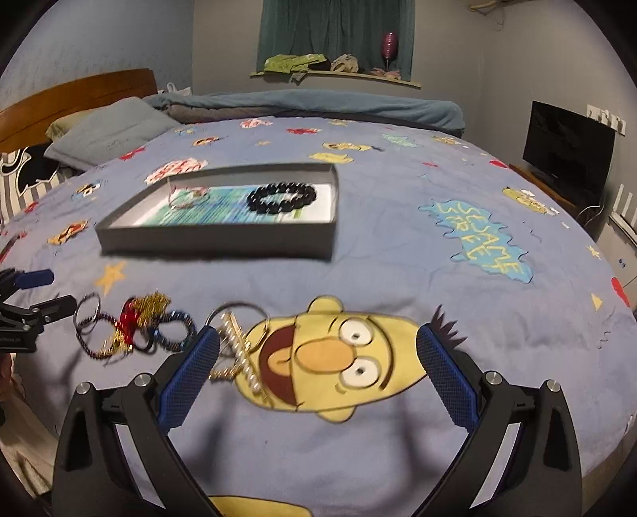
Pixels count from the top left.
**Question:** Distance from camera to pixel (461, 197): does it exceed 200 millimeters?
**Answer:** yes

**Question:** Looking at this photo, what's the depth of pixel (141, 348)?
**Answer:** approximately 149 millimeters

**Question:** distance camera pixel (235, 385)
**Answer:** approximately 136 millimeters

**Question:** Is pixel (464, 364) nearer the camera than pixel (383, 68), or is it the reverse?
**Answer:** pixel (464, 364)

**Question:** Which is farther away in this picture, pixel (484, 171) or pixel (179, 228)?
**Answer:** pixel (484, 171)

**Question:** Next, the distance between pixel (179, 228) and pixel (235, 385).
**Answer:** approximately 145 millimeters

